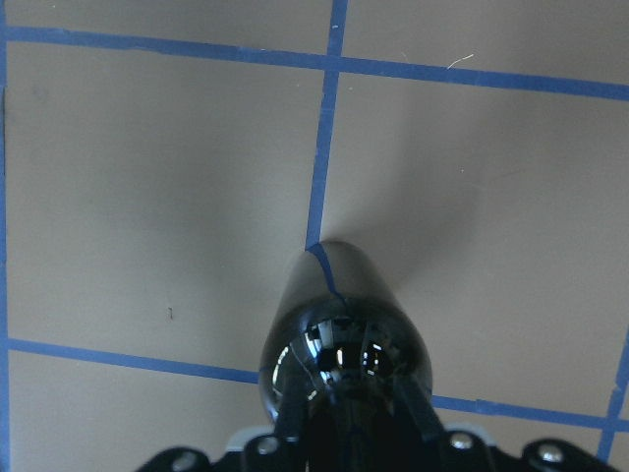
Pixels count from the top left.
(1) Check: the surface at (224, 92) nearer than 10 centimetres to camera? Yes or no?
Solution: No.
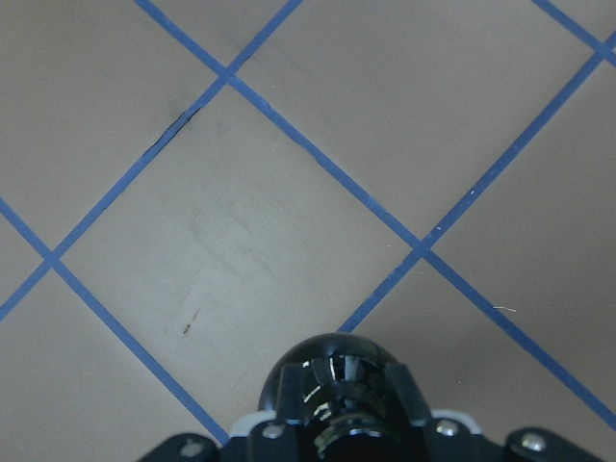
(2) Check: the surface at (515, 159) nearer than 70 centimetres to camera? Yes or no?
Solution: Yes.
